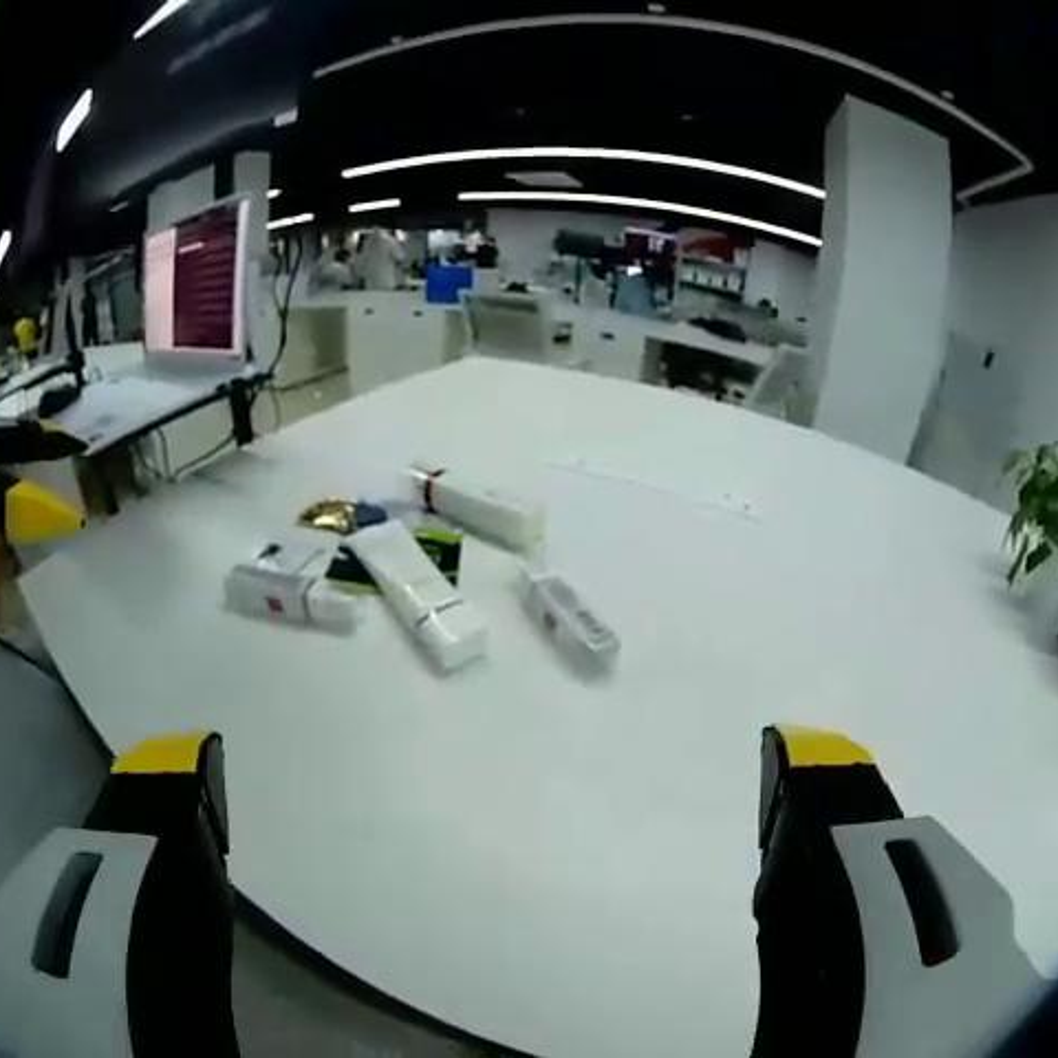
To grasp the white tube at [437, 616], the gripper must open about 4.6cm.
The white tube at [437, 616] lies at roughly 32.2cm from the camera.
